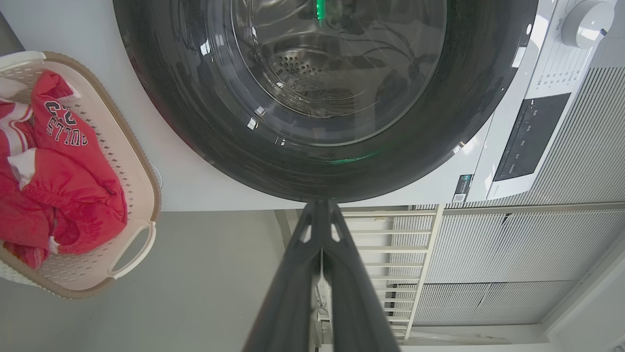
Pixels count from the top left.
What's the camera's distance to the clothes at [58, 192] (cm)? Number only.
35
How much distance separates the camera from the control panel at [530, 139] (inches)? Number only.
16
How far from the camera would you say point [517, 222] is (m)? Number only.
1.73
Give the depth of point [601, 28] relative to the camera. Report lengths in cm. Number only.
29
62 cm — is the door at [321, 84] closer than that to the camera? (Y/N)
Y
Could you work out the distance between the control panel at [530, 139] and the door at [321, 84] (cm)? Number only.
36
